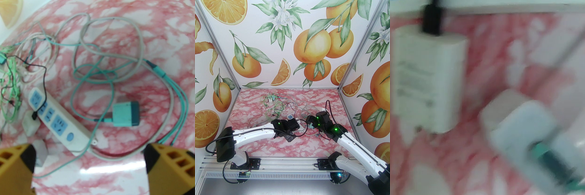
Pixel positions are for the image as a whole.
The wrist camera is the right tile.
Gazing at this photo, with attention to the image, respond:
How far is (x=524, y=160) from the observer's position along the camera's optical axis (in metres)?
0.139

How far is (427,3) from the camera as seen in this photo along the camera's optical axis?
0.615 feet

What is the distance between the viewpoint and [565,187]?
0.137 m

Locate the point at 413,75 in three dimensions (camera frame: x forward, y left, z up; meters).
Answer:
(0.191, 0.045, 0.013)

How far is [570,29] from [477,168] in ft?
0.371

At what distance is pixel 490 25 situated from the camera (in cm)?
20.5

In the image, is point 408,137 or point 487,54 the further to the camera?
point 408,137

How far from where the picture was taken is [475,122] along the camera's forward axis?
0.216 meters

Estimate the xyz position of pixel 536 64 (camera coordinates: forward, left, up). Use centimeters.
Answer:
(19.7, -3.0, 2.0)

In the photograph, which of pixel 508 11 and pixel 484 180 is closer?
pixel 508 11

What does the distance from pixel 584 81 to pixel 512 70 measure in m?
0.046

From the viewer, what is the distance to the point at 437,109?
191mm

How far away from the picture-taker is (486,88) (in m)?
0.210

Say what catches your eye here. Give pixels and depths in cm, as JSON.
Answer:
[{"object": "white charger", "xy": [428, 81], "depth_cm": 18.7}, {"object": "white plug", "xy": [534, 140], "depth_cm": 13.9}]

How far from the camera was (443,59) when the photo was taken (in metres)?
0.181

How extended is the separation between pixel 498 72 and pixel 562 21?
0.052 metres

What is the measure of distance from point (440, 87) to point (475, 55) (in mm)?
39
